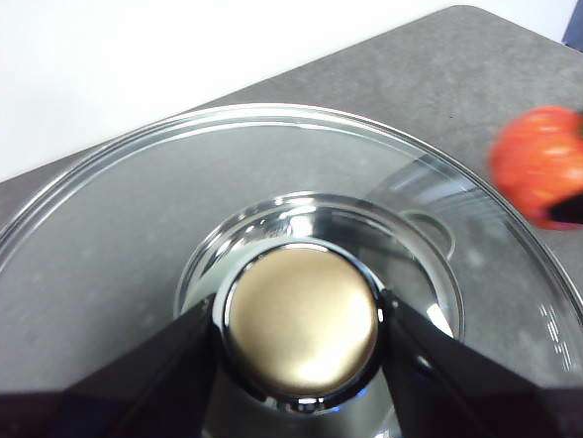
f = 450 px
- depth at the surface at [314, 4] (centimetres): 79.8
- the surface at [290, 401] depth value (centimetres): 10.5
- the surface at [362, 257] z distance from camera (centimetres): 32.9
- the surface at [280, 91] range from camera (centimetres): 83.4
